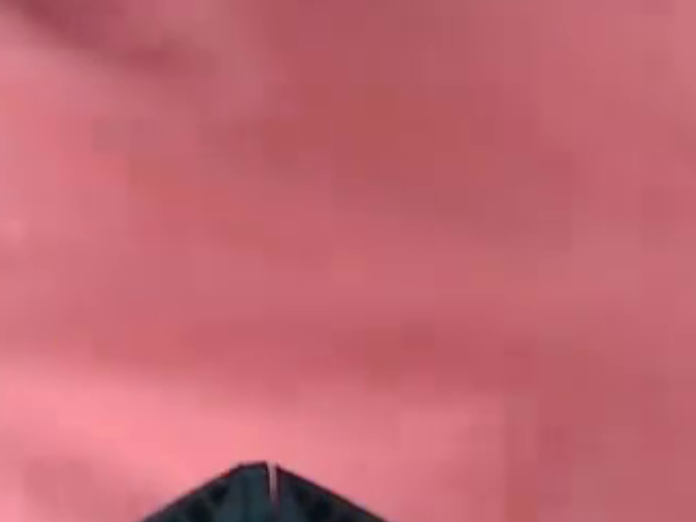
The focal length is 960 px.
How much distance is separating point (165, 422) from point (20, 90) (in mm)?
68

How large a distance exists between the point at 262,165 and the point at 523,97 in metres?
0.05

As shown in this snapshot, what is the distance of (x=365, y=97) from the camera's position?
0.18 m

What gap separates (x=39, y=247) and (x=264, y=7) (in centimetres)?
6.2

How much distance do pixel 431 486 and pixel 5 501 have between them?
0.09 metres

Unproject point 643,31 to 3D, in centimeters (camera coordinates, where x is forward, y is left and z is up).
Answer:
(17.1, -5.1, 3.9)

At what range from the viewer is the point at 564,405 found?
0.18m

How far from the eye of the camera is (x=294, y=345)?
184 millimetres

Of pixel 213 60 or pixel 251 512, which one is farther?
pixel 213 60

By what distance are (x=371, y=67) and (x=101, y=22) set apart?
50 mm

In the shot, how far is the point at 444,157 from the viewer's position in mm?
176

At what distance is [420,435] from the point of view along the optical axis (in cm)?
18.4

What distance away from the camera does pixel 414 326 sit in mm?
181

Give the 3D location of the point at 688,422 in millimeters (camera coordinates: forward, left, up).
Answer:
(179, -63, -30)

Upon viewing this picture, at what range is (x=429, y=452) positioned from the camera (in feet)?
0.60

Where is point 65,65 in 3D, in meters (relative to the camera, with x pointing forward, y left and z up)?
(0.180, 0.052, 0.036)

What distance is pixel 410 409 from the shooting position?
183mm

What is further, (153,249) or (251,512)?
(153,249)

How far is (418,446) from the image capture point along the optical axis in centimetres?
18.4

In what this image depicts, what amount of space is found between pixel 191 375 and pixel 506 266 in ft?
0.21

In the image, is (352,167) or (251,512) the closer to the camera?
(251,512)
